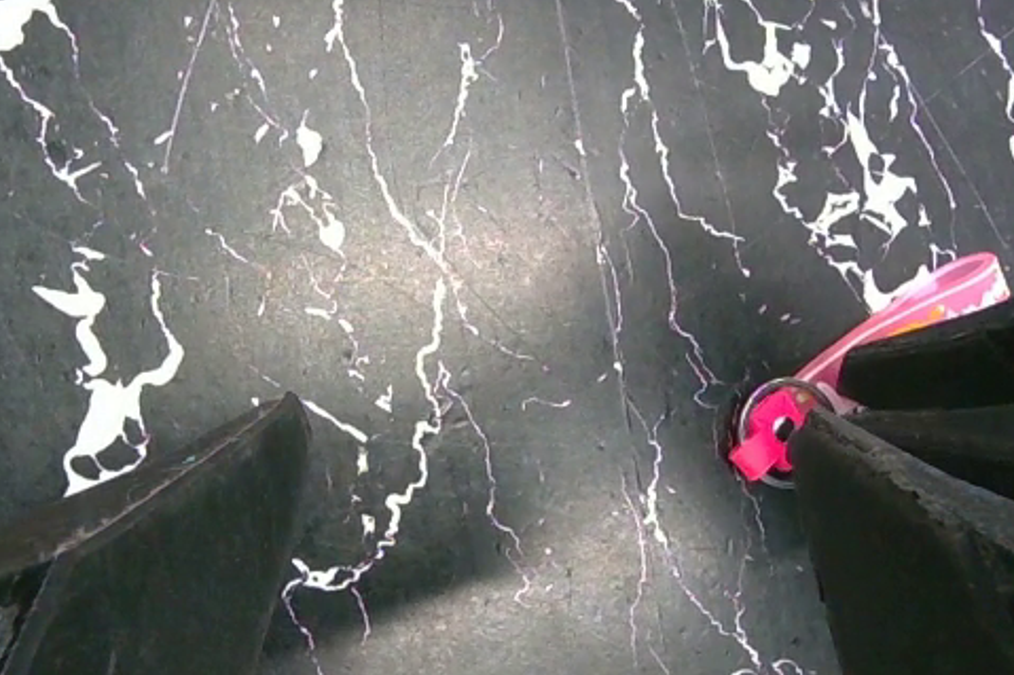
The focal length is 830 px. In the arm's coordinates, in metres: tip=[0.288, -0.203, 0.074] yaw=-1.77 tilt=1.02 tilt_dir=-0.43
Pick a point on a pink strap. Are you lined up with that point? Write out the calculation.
Pink strap: at (968, 284)
Where the gripper would land, going straight down: (464, 418)
Offset right in the image ≈ 0.148 m
Offset up in the image ≈ 0.040 m
Image right, in the arm's axes = (cos(yaw), sin(yaw)) = (cos(-1.77), sin(-1.77)) = (-0.198, -0.980)
Image up, in the arm's axes = (-sin(yaw), cos(yaw)) = (0.980, -0.198)
Move = offset right * image right + offset up * image up = 0.148 * (-0.198, -0.980) + 0.040 * (0.980, -0.198) = (0.010, -0.153) m
Goal = tip + move = (0.288, -0.203) + (0.010, -0.153) = (0.298, -0.356) m
Length of the move = sqrt(0.010^2 + (-0.153)^2) = 0.153 m
Lined up (within 0.02 m)? 0.153 >= 0.02, so no
